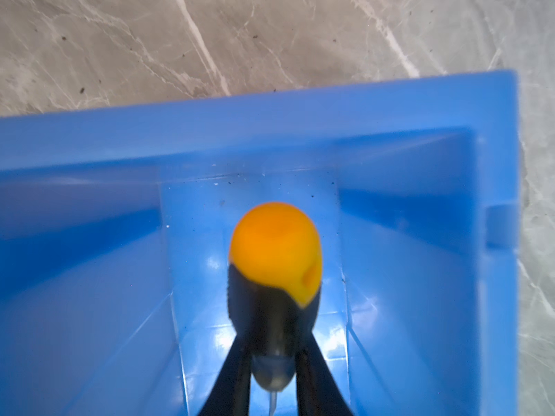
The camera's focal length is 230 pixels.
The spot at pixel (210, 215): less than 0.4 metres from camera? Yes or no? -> yes
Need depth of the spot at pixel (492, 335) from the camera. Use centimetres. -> It's about 6.3 centimetres away.
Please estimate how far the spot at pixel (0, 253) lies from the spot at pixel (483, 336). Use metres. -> About 0.138 metres apart.
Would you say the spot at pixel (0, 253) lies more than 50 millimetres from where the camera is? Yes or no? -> yes
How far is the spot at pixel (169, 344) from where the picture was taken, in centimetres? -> It's 16.3 centimetres away.
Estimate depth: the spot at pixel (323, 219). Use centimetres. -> It's about 16.8 centimetres away.
